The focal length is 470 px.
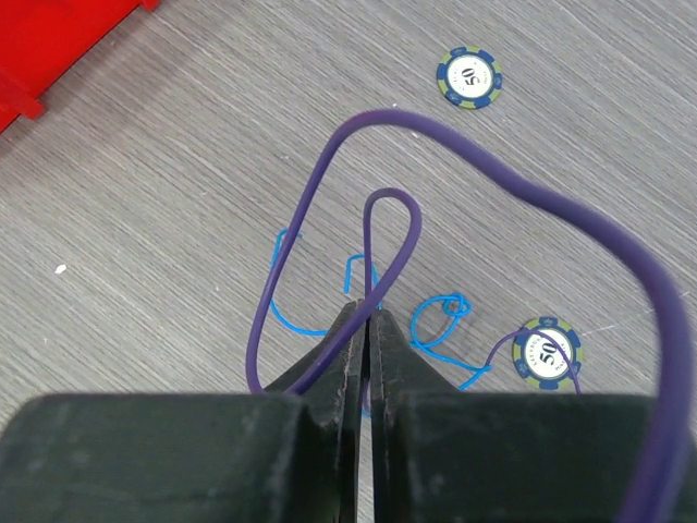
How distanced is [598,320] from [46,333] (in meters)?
0.30

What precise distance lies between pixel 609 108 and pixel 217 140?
0.24 meters

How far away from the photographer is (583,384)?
25.5 cm

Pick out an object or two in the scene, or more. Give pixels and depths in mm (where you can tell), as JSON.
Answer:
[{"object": "counter", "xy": [130, 218], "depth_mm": 262}, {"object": "blue cable", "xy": [442, 307]}]

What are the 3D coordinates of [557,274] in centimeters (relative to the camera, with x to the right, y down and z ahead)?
(12.1, 0.7, 26.4)

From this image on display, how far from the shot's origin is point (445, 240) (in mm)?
265

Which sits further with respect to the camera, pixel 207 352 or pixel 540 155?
pixel 540 155

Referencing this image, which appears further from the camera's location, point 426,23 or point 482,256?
point 426,23

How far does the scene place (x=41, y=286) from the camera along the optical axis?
0.26 meters

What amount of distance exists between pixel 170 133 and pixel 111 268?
0.08 meters

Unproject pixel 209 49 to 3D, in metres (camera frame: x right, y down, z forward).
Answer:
(-0.080, -0.123, 0.278)

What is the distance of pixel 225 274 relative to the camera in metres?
0.26

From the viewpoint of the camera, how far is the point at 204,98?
27.4 centimetres

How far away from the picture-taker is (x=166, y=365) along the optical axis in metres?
0.25

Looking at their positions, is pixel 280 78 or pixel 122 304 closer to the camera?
pixel 122 304

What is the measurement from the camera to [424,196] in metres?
0.27

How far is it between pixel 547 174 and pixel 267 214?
0.542ft

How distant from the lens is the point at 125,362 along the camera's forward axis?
250mm
